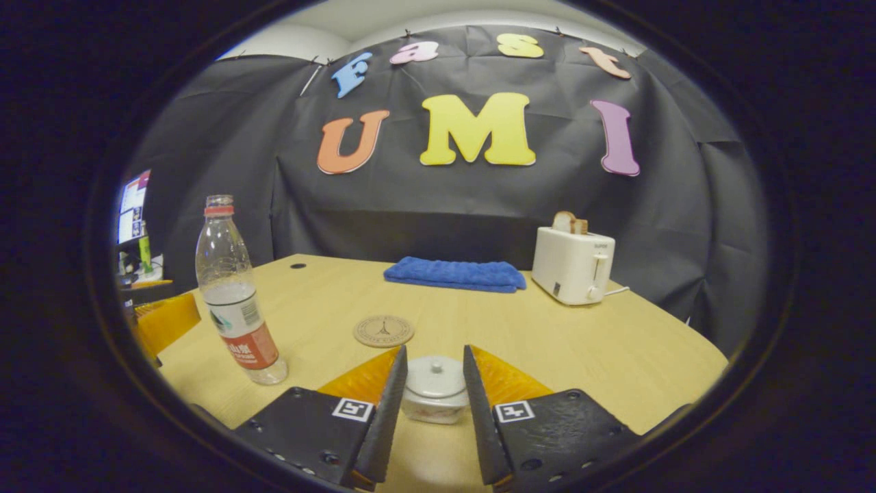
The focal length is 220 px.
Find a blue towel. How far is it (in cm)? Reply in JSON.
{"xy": [494, 276], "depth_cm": 56.1}
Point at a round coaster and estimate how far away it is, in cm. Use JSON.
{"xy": [384, 331], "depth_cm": 30.9}
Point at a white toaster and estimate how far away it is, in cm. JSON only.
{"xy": [573, 255], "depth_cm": 39.0}
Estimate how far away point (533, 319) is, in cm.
36.5
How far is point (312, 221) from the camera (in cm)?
75.5
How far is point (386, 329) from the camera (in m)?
0.313
